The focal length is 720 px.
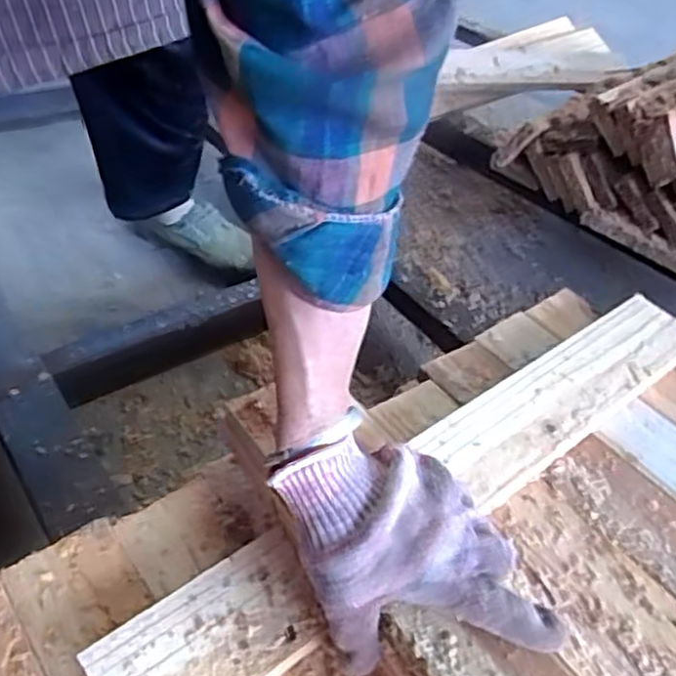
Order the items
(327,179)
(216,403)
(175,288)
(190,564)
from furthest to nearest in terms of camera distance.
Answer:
(175,288) → (216,403) → (190,564) → (327,179)

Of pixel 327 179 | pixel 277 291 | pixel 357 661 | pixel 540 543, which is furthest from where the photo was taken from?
pixel 540 543

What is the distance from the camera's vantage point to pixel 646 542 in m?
0.53

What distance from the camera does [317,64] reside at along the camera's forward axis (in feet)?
0.89

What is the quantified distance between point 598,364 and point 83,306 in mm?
611

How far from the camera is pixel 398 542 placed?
394mm

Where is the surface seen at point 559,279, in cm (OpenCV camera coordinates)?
(32.1, -8.7, 106.8)

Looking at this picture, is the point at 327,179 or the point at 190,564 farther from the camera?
the point at 190,564

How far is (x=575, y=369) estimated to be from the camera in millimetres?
627

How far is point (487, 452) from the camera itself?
1.799ft

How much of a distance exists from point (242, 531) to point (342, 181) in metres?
0.28

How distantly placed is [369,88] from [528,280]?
0.85 meters

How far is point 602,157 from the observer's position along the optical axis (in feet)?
2.85

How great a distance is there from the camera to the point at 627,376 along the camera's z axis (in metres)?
0.63

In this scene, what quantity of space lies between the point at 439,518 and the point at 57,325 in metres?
0.61

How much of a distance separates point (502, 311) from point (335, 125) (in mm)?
774

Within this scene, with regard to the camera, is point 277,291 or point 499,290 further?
point 499,290

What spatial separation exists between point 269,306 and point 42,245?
2.296 feet

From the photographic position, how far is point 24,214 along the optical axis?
99.6cm

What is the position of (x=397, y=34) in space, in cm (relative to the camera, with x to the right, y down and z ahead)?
(2.1, -11.2, 26.1)

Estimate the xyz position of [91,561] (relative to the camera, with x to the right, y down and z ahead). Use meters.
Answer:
(-0.157, 0.141, 0.456)

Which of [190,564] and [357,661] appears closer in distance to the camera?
[357,661]

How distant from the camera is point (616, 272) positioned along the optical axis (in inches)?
42.32
